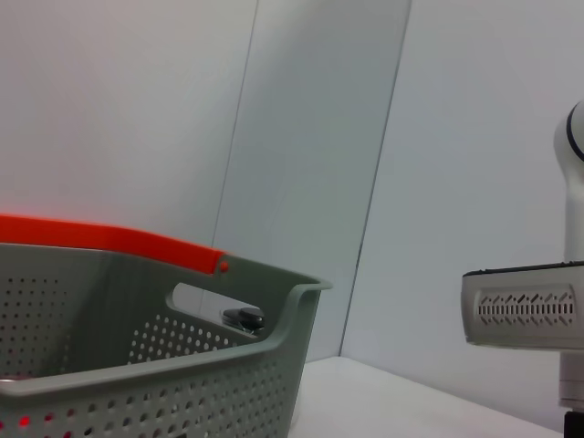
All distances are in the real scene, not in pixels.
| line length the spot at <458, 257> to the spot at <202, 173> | 478 millimetres |
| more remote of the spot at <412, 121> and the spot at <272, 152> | the spot at <412, 121> |
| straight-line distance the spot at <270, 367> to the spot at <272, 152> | 420 millimetres |
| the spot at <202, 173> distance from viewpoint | 640 millimetres |
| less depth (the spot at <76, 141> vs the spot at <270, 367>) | the spot at <270, 367> |
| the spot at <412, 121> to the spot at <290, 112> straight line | 300 millimetres |
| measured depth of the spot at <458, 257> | 910 millimetres |
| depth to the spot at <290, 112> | 750 millimetres |
